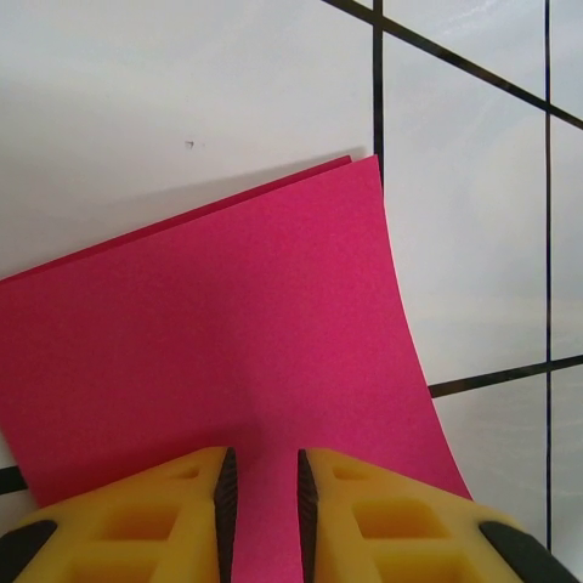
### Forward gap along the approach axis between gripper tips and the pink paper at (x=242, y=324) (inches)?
0.7 inches

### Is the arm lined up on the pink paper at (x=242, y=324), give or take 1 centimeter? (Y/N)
N

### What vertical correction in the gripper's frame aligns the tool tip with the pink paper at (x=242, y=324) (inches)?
up by 0.9 inches

